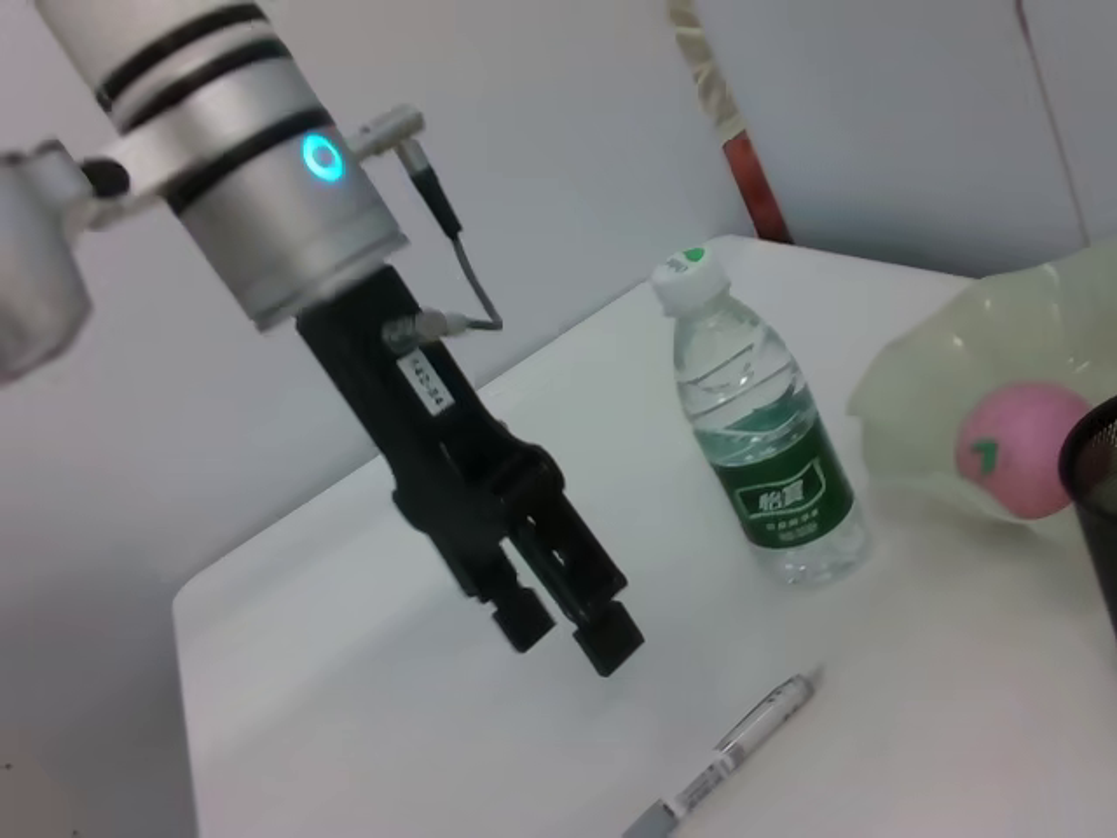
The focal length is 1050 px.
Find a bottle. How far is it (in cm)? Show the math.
Pixel: (746, 397)
Edge pixels: (698, 442), (809, 392)
Size in pixels = √((809 - 698)² + (442 - 392)²) = 122 px
Physical size ≈ 5.8 cm
Distance from the camera = focal length · physical size / size in pixels = 1050 · 5.8 / 122 = 49.9 cm
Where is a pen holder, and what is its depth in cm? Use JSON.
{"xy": [1088, 461], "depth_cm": 38.0}
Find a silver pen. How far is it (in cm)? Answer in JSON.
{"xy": [793, 693], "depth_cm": 46.9}
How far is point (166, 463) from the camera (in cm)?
88.9
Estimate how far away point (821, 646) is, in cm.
49.8
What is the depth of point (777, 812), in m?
0.432
